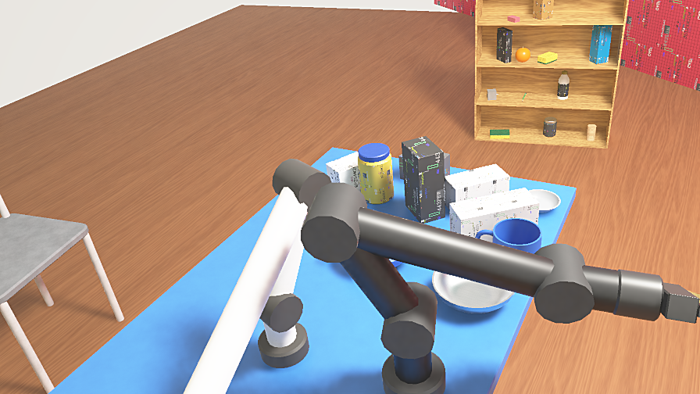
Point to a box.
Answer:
(475, 184)

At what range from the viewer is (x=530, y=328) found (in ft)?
6.869

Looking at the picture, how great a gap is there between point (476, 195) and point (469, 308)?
0.357 meters

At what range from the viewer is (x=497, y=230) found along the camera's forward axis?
1148 millimetres

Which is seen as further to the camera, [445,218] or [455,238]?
[445,218]

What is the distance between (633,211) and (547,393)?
3.814ft

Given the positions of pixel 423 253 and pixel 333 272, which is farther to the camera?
pixel 333 272

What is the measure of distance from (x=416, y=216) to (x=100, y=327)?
63.69 inches

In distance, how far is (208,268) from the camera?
1.252m

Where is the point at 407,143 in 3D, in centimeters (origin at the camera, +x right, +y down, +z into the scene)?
(12.7, -11.9, 128.2)

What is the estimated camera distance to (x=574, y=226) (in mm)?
2581

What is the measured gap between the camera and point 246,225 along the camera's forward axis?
4.527 feet

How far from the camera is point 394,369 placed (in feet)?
3.000

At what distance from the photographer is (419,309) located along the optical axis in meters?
0.826

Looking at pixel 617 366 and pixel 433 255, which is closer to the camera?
pixel 433 255

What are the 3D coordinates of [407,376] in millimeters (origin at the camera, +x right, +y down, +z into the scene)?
(88, 273, 883)

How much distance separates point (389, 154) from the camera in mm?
1355

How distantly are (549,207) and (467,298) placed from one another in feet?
1.179

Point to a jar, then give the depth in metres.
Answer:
(376, 173), 1.345 metres
